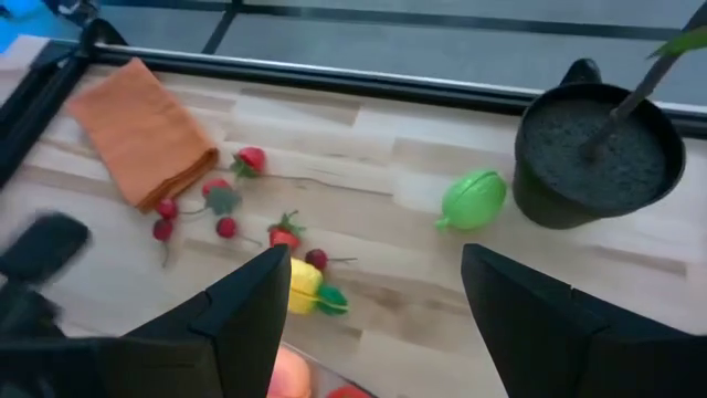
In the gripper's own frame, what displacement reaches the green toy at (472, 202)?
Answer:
right 10.2 cm; down 6.7 cm; forward 21.8 cm
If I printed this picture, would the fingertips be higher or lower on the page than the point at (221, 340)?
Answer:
higher
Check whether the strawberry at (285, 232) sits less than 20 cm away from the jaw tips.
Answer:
no
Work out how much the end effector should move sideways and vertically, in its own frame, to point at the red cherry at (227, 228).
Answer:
left 14.7 cm; down 11.4 cm
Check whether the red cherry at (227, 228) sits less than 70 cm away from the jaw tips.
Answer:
yes
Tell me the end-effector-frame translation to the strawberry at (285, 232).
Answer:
left 7.9 cm; down 10.9 cm; forward 23.9 cm
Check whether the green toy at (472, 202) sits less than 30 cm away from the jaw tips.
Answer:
yes
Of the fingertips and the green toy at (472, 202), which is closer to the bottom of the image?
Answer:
the fingertips
